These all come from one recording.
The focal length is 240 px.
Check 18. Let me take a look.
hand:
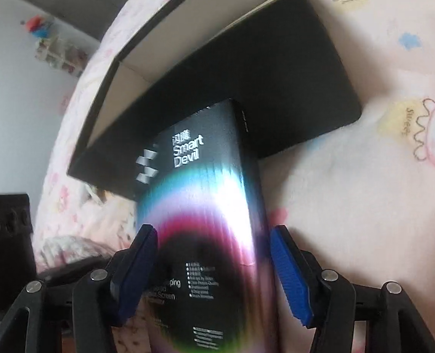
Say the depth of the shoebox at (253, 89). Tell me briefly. Roughly 11.6 cm from the viewpoint.
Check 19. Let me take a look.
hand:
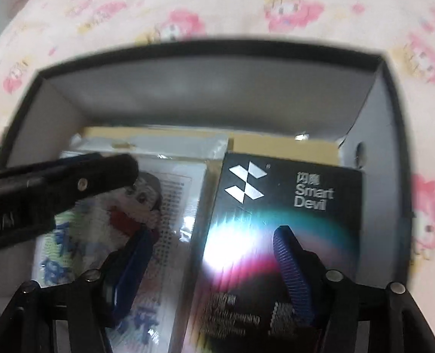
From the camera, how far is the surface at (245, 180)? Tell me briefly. 15.6 cm, roughly.
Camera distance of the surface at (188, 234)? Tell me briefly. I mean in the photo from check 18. I'd estimate 12.2 cm.
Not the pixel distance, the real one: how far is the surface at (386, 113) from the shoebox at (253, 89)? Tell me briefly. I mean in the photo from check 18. 9.4 cm
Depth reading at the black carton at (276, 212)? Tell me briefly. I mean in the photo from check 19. It's about 14.6 cm away.
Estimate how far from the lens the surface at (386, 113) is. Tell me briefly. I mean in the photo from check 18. Estimated at 12.3 cm.
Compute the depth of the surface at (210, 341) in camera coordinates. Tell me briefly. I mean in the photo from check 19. It's about 12.7 cm away.
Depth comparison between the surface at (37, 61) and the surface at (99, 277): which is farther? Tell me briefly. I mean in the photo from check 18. The surface at (37, 61) lies farther out.
